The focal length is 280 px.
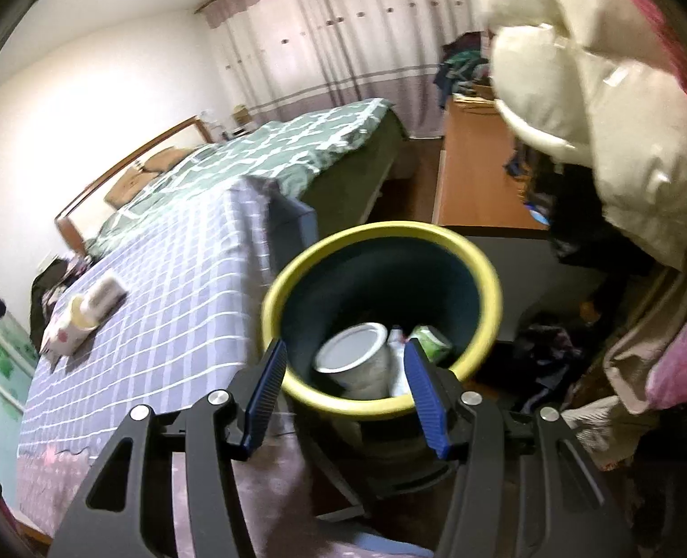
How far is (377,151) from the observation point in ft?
4.672

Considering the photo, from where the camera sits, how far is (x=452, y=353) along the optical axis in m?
0.335

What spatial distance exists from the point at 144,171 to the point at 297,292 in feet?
8.524

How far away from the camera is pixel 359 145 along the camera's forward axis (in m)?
1.184

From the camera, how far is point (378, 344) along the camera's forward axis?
31.2 cm

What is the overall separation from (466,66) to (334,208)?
1.455 metres

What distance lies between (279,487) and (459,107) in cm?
159.7

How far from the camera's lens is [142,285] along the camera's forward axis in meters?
0.320

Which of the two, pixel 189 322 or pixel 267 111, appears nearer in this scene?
pixel 189 322

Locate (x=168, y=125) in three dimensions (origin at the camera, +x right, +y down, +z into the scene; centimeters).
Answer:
(-185.4, -161.6, 215.3)

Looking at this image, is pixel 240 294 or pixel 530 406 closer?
pixel 240 294

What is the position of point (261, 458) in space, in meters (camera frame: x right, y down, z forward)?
(-0.056, 0.122, 0.153)

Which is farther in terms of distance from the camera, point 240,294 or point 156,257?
point 156,257

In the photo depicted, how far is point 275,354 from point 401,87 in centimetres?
283.1

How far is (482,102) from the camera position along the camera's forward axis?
1156 mm

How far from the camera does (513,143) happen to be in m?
0.712

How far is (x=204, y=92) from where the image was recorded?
2437 millimetres

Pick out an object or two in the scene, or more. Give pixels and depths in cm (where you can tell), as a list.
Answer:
- bin (486, 279): 22.8 cm
- green-labelled packet (429, 342)
